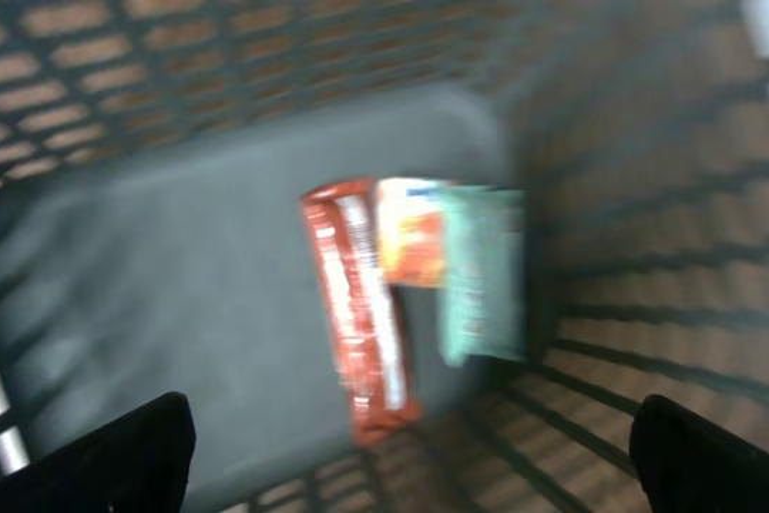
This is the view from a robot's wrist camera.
Distance from the claw tips to the snack packet @ (369, 342) is estimated at two hundred twenty-six millimetres.
For the fingertips to be even with the teal pack @ (483, 211), the arm must advance two hundred thirty-two millimetres.
